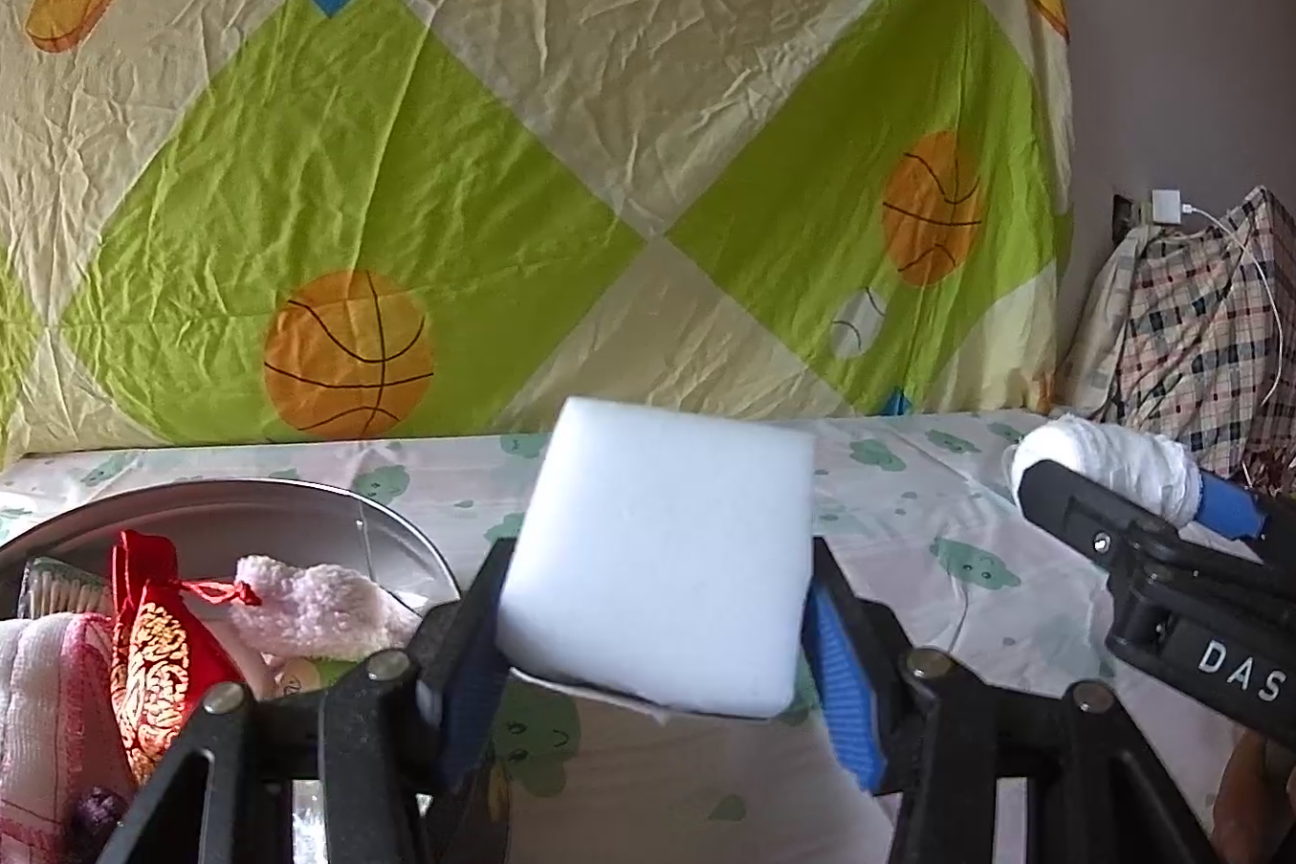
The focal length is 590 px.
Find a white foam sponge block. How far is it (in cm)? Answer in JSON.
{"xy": [662, 562], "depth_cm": 10.0}
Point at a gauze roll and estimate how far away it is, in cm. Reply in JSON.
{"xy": [1151, 472], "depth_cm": 13.6}
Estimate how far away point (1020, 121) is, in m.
0.495
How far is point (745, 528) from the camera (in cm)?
10.4
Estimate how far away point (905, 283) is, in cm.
53.9
